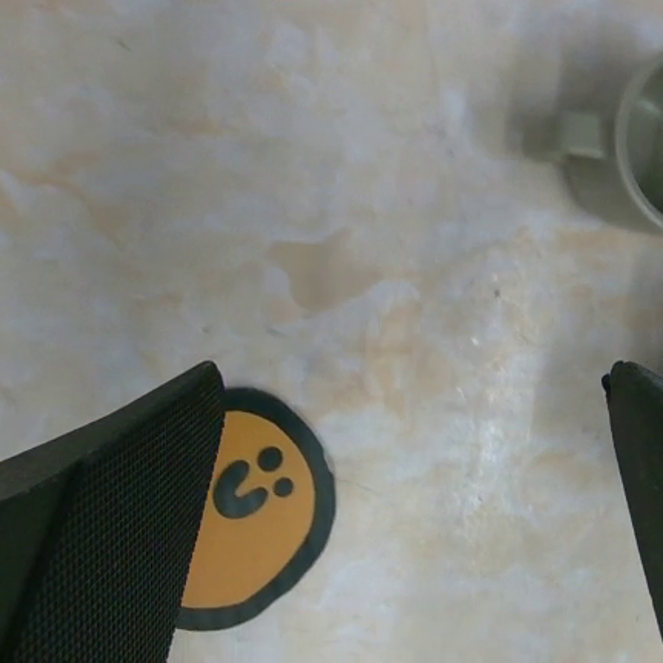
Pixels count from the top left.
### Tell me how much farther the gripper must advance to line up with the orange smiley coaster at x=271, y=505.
The orange smiley coaster is 0.017 metres ahead.

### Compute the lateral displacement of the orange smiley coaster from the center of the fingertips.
Roughly 0.054 metres to the left for the orange smiley coaster.

